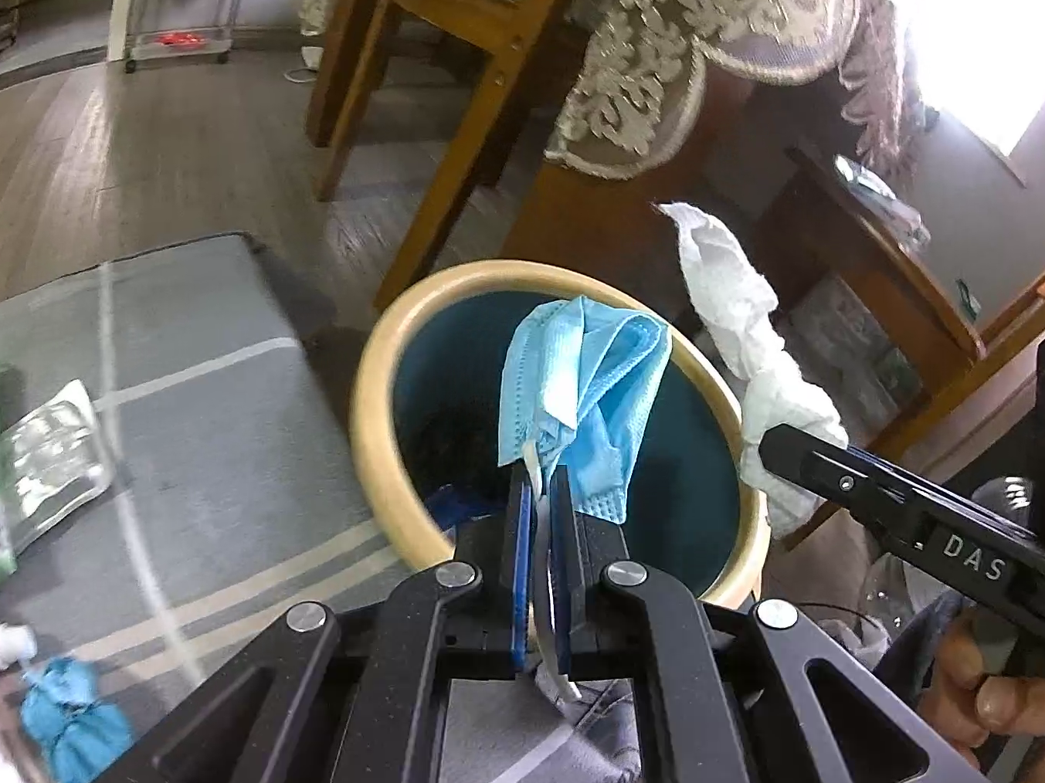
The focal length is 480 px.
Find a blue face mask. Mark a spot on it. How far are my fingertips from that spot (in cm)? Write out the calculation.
Where the fingertips would meet: pixel (541, 493), depth: about 13.1 cm
Blue face mask: pixel (585, 389), depth: about 13.0 cm
Forward = object depth - fingertip depth = 13.0 - 13.1 = -0.1 cm
Right of the fingertips: about 1.2 cm
Down from the fingertips: about -2.9 cm
Distance = sqrt(forward^2 + right^2 + down^2) = sqrt((-0.1)^2 + 1.2^2 + (-2.9)^2) = 3.1 cm
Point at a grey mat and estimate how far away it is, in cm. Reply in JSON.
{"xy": [184, 343], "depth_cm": 20.7}
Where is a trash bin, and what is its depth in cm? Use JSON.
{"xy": [377, 405], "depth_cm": 20.4}
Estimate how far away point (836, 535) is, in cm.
71.1
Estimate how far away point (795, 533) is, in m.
0.628
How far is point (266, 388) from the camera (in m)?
0.216
